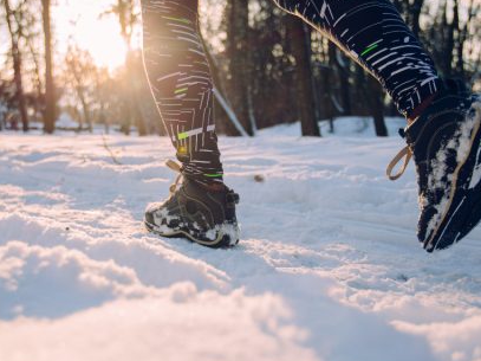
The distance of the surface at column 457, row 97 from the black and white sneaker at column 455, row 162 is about 10.0 cm.
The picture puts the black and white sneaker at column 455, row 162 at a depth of 78.0 cm.
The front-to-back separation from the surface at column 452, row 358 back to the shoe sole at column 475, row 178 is 25.4 cm.
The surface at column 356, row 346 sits 56.8 cm from the camera.
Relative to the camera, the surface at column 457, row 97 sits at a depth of 78.8 cm.
